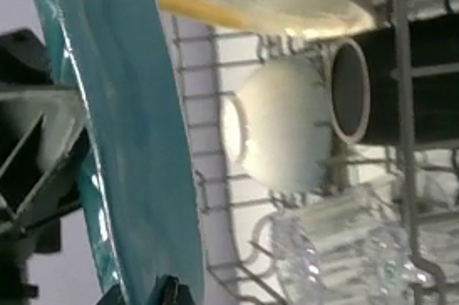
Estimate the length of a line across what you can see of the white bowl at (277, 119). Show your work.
True span ≈ 10.8 cm
Edge pixels: (269, 63), (283, 191)
Span in pixels = √((283 − 269)² + (191 − 63)²) = 129 px
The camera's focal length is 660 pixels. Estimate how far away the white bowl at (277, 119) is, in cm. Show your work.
Depth = focal length × true span ÷ span in pixels = 660 × 10.8 ÷ 129 = 55.3 cm
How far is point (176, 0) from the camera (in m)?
0.515
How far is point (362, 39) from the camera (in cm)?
28.8
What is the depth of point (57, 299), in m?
0.959
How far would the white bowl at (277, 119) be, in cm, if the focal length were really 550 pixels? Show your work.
Depth = focal length × true span ÷ span in pixels = 550 × 10.8 ÷ 129 = 46.0 cm
